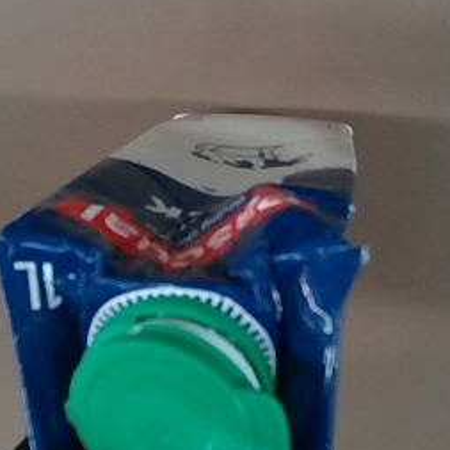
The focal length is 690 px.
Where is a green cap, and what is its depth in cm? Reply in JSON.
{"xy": [173, 411], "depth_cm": 9.9}
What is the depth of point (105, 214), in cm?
12.3
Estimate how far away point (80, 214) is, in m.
0.12
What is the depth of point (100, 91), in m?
0.33
